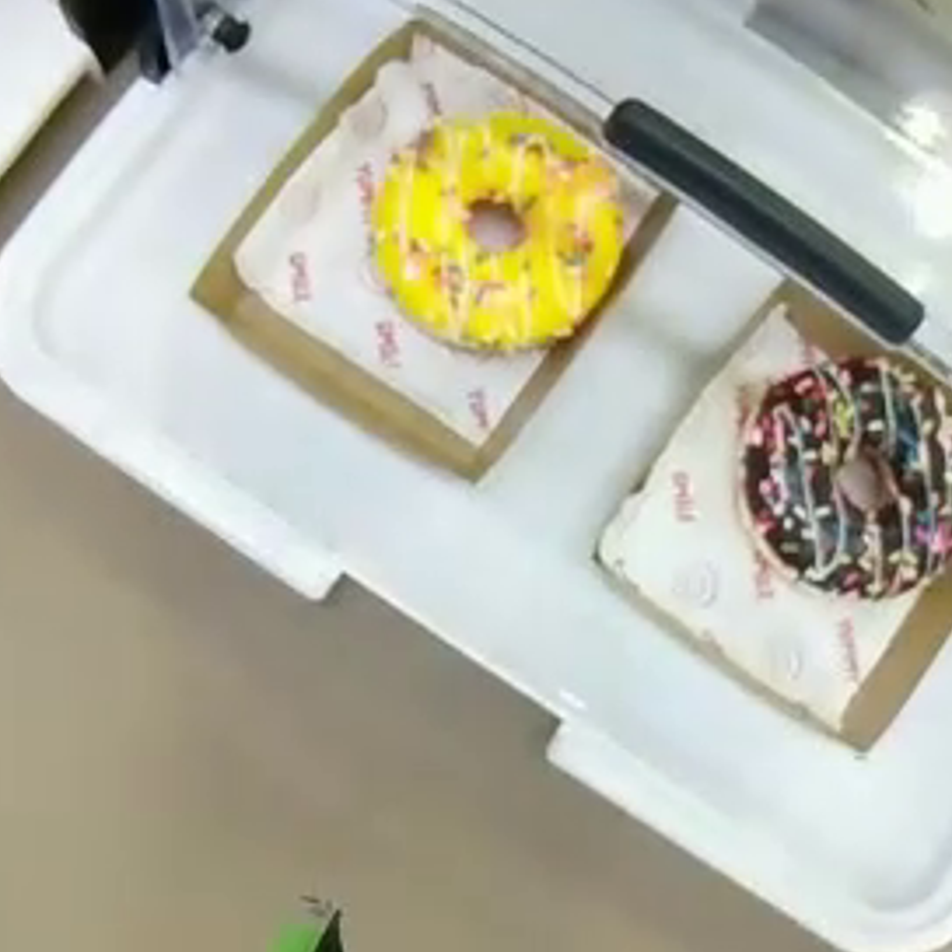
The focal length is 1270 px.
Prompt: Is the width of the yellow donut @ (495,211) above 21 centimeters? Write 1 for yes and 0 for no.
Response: 0

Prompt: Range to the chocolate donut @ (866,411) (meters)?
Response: It's roughly 0.468 meters from the lens.

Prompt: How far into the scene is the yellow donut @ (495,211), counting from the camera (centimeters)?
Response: It's 46.5 centimeters away.

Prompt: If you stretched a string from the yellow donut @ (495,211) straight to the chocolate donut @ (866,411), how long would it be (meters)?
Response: ~0.160 meters

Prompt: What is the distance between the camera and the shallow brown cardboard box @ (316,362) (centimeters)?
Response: Estimated at 46.2 centimeters.

